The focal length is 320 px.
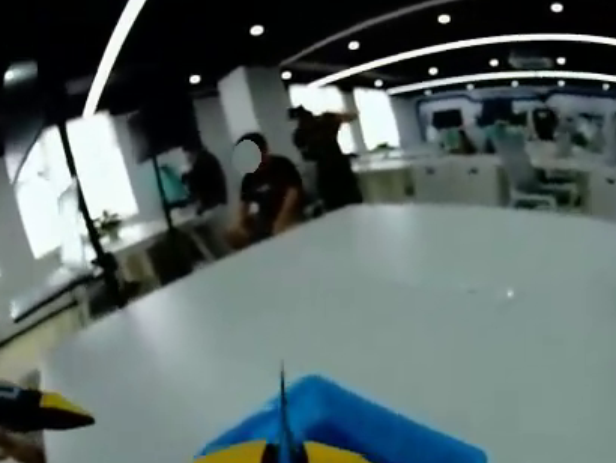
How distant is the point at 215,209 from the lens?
7.818 feet

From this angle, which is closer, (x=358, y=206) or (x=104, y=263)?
(x=104, y=263)

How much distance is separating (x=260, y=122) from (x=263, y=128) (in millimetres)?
90

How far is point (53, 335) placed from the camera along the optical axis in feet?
8.152

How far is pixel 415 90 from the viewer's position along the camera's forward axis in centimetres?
530.1

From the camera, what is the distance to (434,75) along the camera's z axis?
503.2 centimetres

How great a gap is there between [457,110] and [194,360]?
5642mm

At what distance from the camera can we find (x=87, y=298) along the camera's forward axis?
184.1 centimetres

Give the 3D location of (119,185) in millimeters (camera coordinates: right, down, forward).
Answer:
(-2428, -694, 3630)

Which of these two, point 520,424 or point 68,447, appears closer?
point 520,424

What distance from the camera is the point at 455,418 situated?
0.227 metres

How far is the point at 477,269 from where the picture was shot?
508mm

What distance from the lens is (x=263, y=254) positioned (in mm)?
848

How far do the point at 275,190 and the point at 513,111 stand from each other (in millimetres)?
4379

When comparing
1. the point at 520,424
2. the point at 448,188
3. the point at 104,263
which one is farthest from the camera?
the point at 448,188

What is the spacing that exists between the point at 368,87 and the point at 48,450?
6.303 meters

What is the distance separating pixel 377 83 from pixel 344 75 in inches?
27.80

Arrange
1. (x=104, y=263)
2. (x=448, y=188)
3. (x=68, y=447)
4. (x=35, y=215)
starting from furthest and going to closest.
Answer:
(x=35, y=215)
(x=448, y=188)
(x=104, y=263)
(x=68, y=447)

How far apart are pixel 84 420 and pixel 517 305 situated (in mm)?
516

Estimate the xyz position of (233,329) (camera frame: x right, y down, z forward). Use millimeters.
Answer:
(-117, 154, 475)

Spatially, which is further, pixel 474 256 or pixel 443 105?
pixel 443 105

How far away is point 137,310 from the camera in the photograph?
2.118ft

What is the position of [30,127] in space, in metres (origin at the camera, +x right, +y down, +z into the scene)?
(-0.693, -0.316, 0.558)
